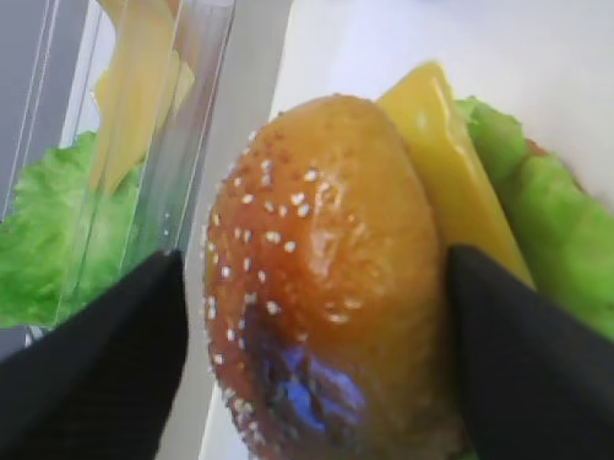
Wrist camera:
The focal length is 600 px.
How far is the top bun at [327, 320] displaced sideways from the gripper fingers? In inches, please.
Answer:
right by 0.1 inches
